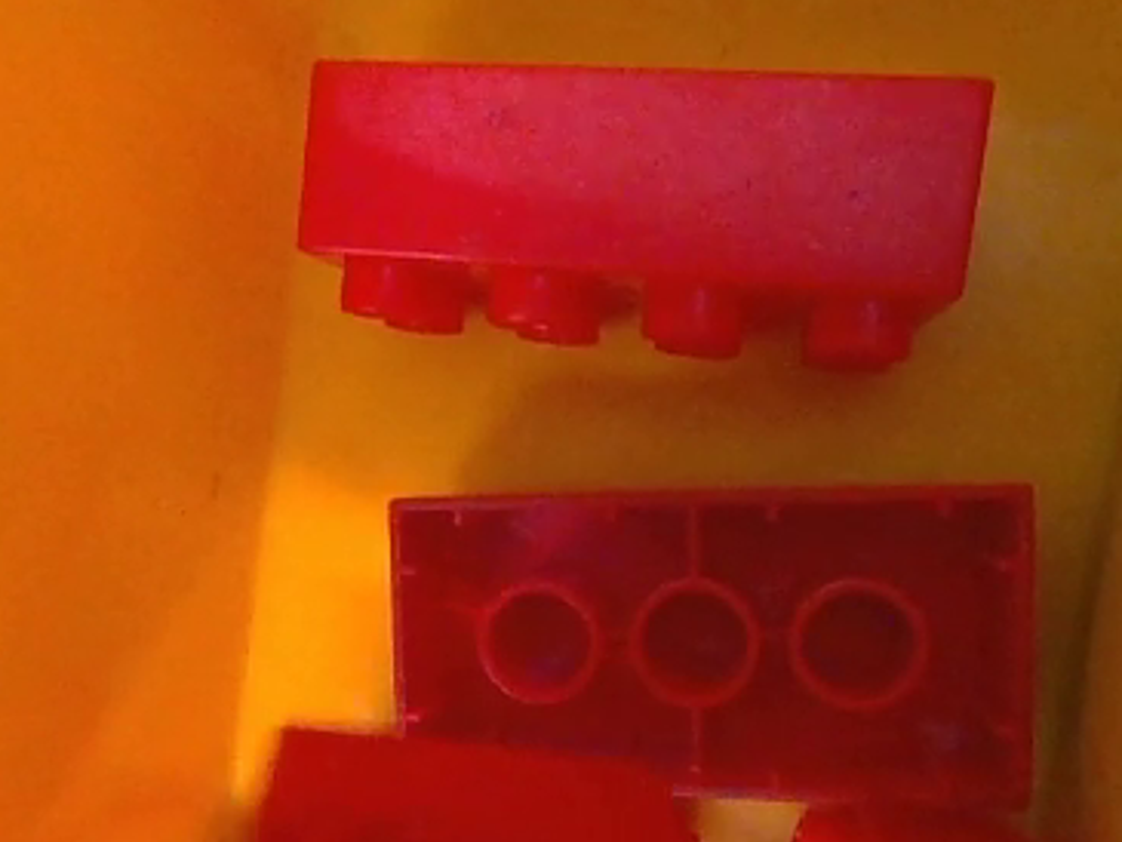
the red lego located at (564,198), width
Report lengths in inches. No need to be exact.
1 inch
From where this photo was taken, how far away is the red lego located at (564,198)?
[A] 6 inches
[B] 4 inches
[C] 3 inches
[B]
